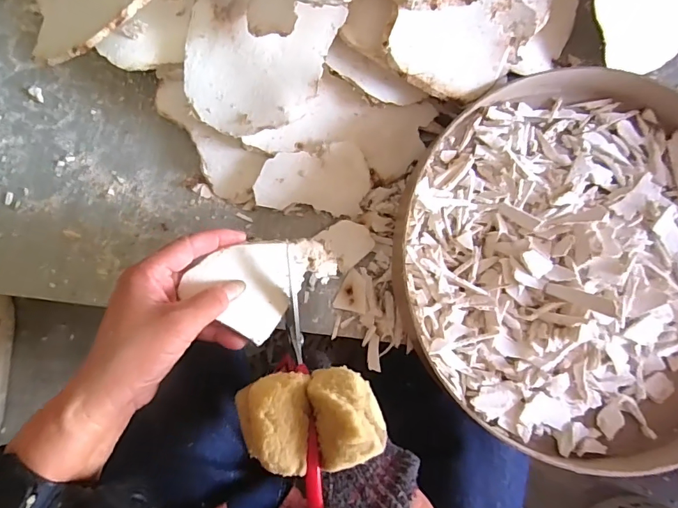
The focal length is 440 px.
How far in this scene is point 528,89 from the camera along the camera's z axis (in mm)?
387

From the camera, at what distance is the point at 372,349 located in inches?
14.71

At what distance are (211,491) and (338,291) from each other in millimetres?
201

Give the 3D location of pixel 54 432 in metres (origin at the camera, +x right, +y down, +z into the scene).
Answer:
(-0.157, 0.098, 0.239)

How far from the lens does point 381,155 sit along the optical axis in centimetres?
38.4

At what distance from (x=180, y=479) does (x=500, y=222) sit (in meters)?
0.34

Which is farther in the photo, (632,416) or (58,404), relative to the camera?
(632,416)

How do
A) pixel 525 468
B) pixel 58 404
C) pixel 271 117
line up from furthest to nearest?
pixel 525 468 → pixel 271 117 → pixel 58 404

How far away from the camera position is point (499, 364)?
35.5 cm

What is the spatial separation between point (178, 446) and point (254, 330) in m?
0.14

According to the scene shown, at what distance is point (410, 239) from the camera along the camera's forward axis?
1.194 ft

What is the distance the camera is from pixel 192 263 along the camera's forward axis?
311mm

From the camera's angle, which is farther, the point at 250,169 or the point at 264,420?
the point at 250,169

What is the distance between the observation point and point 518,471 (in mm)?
409

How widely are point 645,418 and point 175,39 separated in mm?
489

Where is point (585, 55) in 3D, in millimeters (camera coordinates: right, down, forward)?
(231, -189, 424)

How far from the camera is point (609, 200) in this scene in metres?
0.39

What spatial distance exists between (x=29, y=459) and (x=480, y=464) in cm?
33.4

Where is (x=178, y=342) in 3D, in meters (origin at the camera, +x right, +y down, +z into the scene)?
(-0.100, 0.054, 0.272)

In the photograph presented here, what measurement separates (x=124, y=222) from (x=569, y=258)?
1.219 ft

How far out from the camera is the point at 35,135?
0.38 meters

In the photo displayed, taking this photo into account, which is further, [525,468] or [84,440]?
[525,468]

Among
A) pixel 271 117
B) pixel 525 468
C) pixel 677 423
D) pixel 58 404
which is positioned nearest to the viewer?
pixel 58 404
